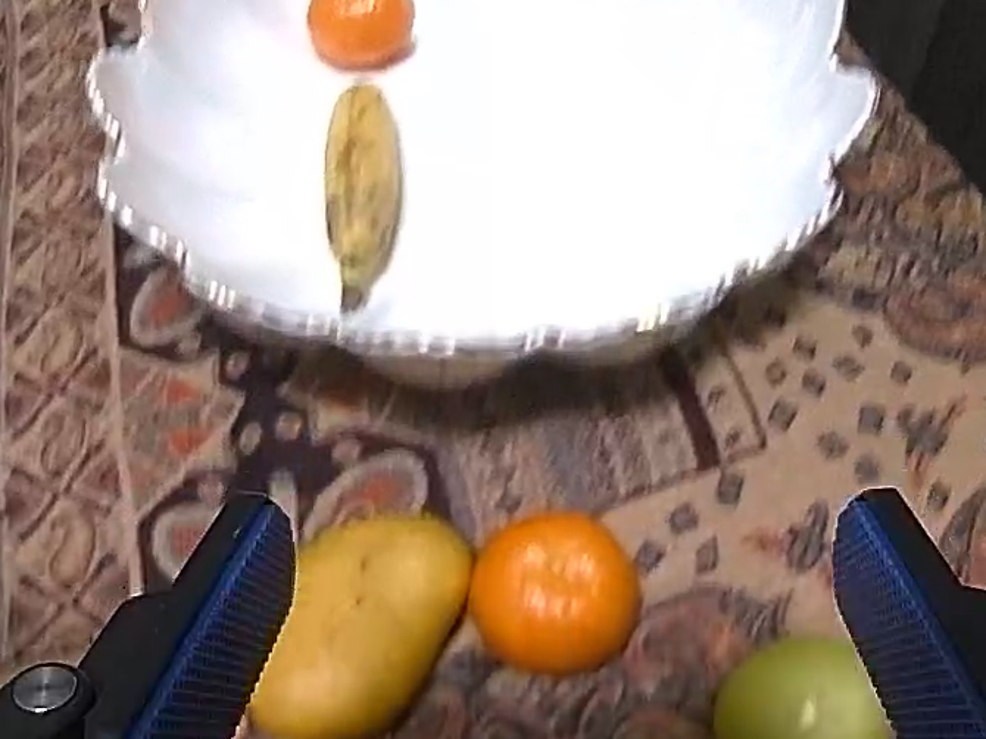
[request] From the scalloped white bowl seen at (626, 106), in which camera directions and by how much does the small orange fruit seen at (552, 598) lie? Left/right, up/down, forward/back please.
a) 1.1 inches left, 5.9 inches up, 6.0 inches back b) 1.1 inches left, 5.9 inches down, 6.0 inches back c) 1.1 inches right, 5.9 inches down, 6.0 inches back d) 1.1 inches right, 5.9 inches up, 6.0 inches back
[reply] b) 1.1 inches left, 5.9 inches down, 6.0 inches back
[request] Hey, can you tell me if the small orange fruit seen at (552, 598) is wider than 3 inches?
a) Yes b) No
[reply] b) No
